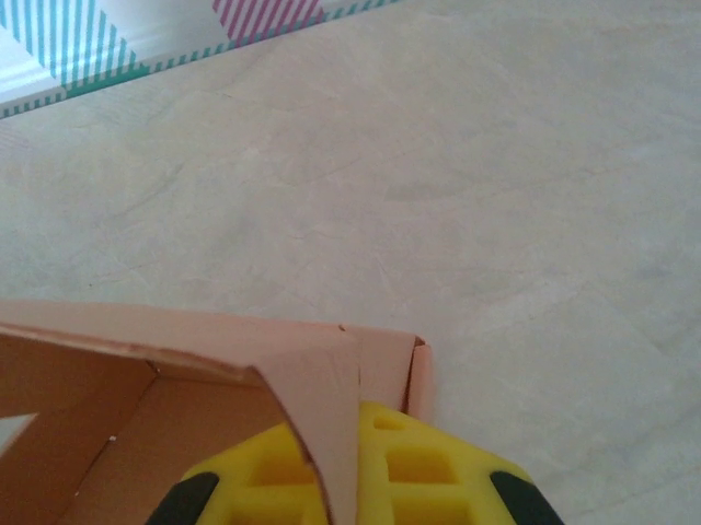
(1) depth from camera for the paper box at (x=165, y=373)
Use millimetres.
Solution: Roughly 217 millimetres.
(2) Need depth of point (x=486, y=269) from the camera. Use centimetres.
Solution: Roughly 21 centimetres.
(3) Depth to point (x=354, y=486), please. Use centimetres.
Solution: Roughly 6 centimetres.
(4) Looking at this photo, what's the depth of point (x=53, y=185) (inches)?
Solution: Roughly 13 inches.
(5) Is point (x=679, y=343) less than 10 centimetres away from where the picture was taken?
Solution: No.
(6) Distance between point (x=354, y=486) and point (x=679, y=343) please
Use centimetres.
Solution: Roughly 18 centimetres.
